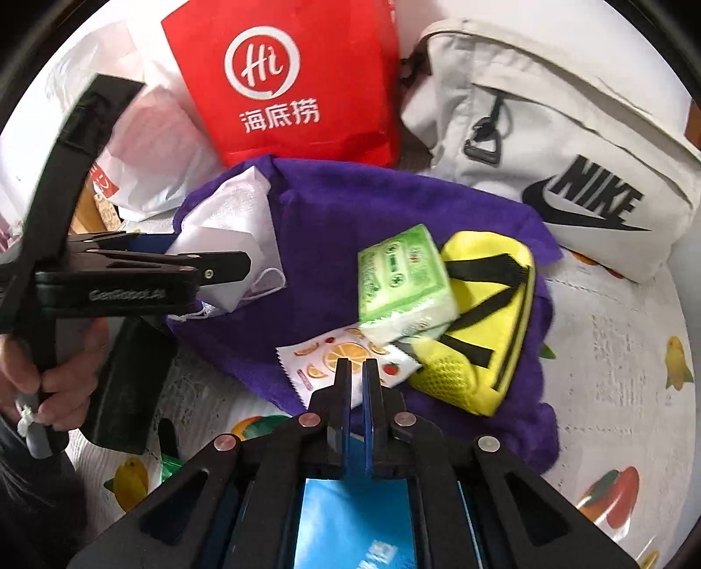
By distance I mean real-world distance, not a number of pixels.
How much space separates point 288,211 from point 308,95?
0.404 ft

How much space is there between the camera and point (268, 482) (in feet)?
0.163

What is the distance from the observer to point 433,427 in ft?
0.234

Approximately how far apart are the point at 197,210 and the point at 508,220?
27.7cm

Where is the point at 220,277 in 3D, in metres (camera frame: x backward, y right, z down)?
(-0.142, -0.079, -0.012)

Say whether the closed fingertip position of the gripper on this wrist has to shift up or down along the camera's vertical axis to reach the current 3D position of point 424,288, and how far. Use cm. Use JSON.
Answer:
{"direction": "up", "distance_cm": 4.1}

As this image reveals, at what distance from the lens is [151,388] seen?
16.7cm

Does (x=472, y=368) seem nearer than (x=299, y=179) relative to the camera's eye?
Yes

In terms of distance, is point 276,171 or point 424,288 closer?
point 424,288

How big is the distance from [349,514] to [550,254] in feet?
0.681

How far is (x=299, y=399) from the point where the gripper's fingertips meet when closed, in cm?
3.6

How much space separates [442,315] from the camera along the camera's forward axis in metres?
0.140

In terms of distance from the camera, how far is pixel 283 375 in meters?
0.146

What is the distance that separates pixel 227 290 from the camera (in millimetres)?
162

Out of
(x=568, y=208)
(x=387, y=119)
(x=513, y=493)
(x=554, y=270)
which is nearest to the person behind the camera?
(x=513, y=493)

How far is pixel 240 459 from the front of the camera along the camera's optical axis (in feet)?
0.199

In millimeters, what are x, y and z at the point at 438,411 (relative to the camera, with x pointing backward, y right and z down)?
(-143, 48, 67)

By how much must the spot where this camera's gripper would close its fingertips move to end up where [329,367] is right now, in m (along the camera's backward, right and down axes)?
(-0.020, -0.016, 0.003)

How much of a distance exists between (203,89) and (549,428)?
442mm

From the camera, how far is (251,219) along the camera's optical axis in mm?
211

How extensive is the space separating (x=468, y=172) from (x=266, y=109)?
0.698 ft

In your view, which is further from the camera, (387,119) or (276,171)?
(276,171)

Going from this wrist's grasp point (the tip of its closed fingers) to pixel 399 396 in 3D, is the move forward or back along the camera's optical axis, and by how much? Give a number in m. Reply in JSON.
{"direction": "back", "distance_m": 0.035}

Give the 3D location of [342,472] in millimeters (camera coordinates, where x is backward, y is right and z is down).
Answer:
(-64, -4, 49)

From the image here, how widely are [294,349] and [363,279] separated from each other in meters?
0.063

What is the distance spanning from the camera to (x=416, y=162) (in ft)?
0.985

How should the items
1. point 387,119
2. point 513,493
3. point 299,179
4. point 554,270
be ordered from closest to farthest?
point 513,493, point 554,270, point 387,119, point 299,179
